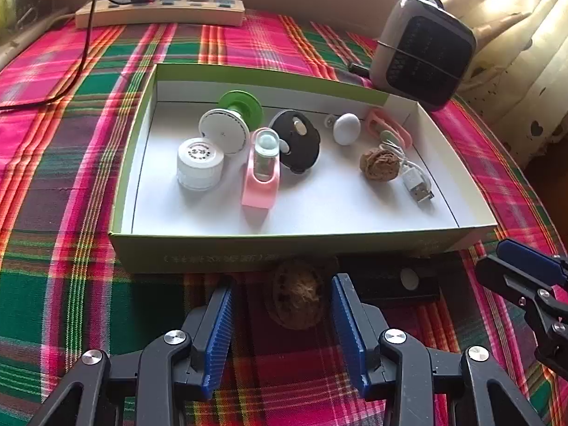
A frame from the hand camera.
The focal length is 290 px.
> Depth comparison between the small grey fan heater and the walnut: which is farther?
the small grey fan heater
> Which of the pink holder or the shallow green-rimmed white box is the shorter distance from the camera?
the shallow green-rimmed white box
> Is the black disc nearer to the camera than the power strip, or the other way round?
the black disc
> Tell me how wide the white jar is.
26 mm
